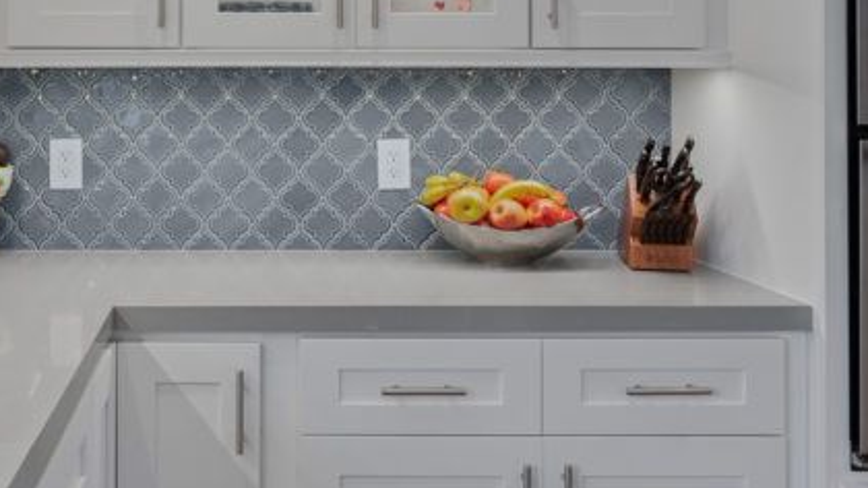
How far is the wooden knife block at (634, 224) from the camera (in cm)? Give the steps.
Opposite edges: (630, 177), (630, 269)
True span ~ 19.5 cm
Span in the image = 269 - 177 = 92 px
Focal length ~ 1200 px
Depth = focal length * true span / span in the image = 1200 * 19.5 / 92 = 254.3 cm
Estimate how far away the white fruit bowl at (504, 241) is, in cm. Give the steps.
Opposite edges: (428, 219), (585, 227)
True span ~ 32.6 cm
Span in the image = sqrt((585 - 428)**2 + (227 - 219)**2) = 157 px
Depth = focal length * true span / span in the image = 1200 * 32.6 / 157 = 249.2 cm
